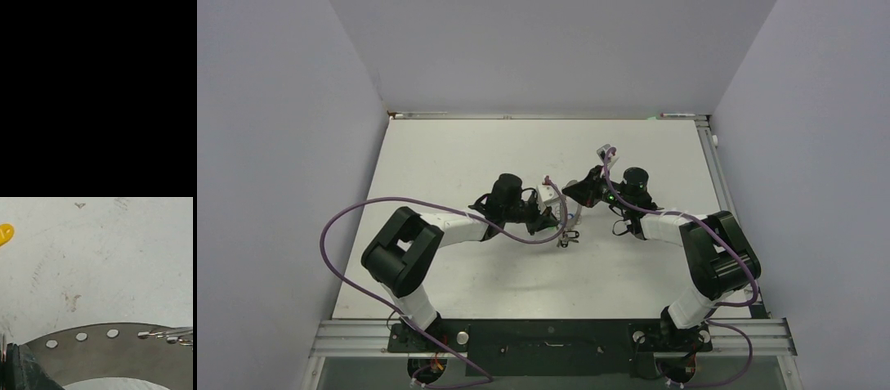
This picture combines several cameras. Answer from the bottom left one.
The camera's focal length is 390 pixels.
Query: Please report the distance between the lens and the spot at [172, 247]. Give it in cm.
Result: 30.3 centimetres
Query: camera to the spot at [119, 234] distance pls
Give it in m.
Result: 0.326 metres
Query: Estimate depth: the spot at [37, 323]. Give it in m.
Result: 0.312 metres
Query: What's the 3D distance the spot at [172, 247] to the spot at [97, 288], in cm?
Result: 6.1 centimetres
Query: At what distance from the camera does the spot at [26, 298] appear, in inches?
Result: 12.9 inches
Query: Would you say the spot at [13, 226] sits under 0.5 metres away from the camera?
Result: yes
